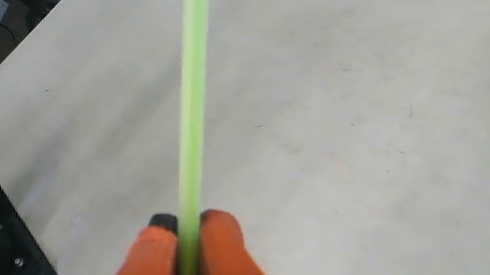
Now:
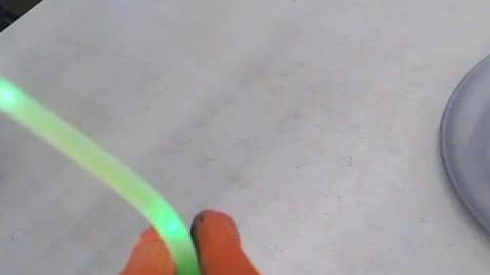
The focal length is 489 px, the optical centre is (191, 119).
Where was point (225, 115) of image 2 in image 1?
[268, 77]
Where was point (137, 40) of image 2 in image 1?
[172, 10]
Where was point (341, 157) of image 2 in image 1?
[399, 107]
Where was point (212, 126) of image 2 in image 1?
[256, 90]
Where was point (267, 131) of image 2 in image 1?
[315, 89]
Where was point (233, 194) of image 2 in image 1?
[284, 159]
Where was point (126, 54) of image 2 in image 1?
[162, 26]
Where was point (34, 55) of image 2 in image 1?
[74, 39]
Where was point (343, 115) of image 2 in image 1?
[398, 61]
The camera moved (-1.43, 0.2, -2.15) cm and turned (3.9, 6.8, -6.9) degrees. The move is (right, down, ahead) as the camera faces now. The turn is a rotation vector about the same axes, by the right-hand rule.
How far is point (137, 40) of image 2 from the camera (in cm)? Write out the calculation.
Same point in image 1: (172, 10)
Lens distortion: small
With the camera's turn undone = (172, 10) rotated by (-3.9, -6.8, 6.9) degrees = (125, 39)
Shift in x = 125 - 137 = -12 px
Pixels from centre = 125 - 191 = -66 px
Depth = (focal length * move right - pixels from centre * move ahead) / shift = (489 * (-1.43) - (-66) * (-2.15)) / (-12) = (-699.27 - 141.9) / (-12) = -841.17 / (-12) = 70.1 cm
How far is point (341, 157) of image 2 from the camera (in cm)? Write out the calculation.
Same point in image 1: (399, 107)
Lens distortion: small
With the camera's turn undone = (399, 107) rotated by (-3.9, -6.8, 6.9) degrees = (332, 161)
Shift in x = 332 - 341 = -9 px, too small to triangulate
Estimated depth: about 42.7 cm
